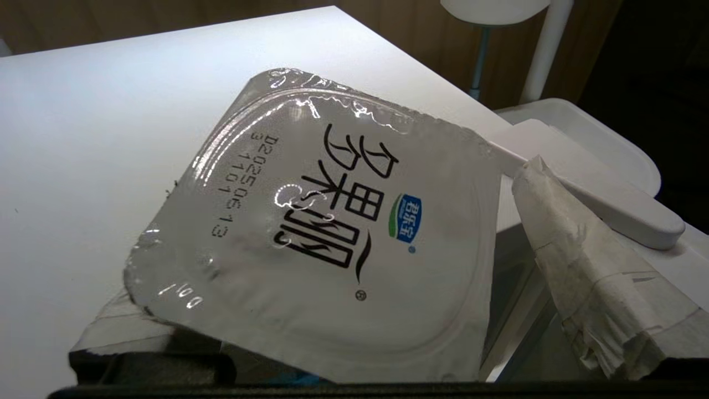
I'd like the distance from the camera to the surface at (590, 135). approx. 57.6 cm
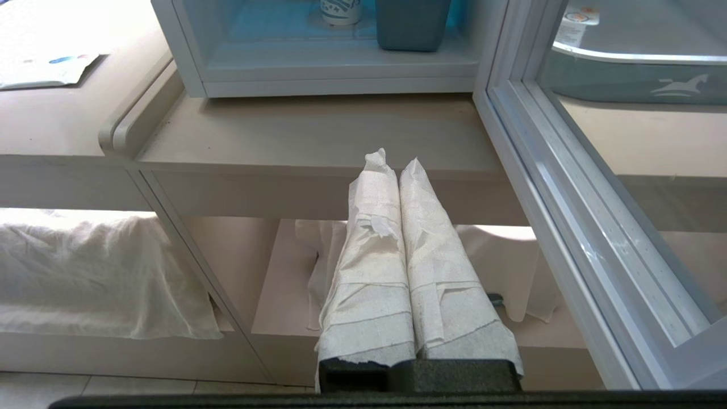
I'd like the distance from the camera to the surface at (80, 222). approx. 74.0 cm
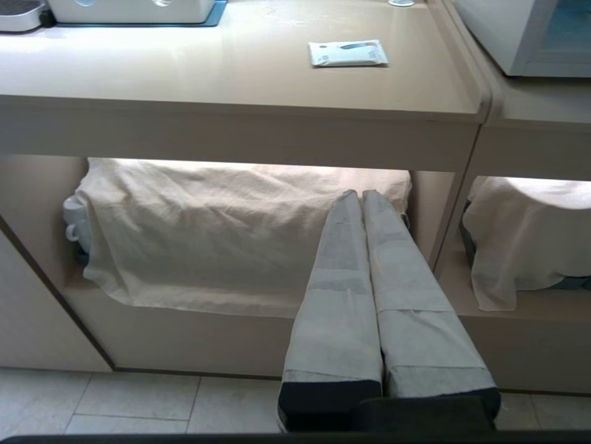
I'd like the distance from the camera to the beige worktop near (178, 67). approx. 64.7 cm
